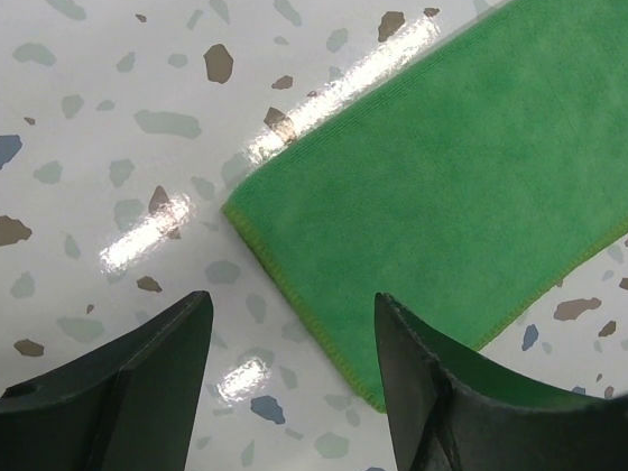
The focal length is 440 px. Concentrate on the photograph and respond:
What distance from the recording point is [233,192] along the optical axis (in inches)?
8.74

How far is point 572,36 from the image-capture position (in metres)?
0.239

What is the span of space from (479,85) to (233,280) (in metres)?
0.167

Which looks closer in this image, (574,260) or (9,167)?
(9,167)

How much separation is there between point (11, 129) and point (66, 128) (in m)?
0.025

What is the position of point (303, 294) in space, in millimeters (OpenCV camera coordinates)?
(-6, 31, 230)

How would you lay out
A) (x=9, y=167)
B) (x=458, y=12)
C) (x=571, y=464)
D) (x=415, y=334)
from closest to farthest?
(x=571, y=464) < (x=415, y=334) < (x=9, y=167) < (x=458, y=12)

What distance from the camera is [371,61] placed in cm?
22.6

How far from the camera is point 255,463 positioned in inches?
9.36

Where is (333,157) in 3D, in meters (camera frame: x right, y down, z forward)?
(0.010, -0.040, 0.226)

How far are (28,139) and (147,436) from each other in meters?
0.178

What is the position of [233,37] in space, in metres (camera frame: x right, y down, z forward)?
(-0.040, -0.099, 0.216)

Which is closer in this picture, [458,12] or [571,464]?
[571,464]

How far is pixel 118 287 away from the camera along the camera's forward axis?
0.219 m

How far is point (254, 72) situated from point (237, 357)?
0.483 feet

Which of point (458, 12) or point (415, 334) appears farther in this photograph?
point (458, 12)

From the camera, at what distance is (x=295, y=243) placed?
0.227 metres

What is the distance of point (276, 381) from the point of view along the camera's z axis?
0.772ft

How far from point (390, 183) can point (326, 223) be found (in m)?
0.040

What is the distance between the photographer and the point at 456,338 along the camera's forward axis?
0.242m

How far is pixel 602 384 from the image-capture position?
0.264m

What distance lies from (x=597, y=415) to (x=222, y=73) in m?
0.214

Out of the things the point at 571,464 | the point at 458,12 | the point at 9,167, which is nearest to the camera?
the point at 571,464
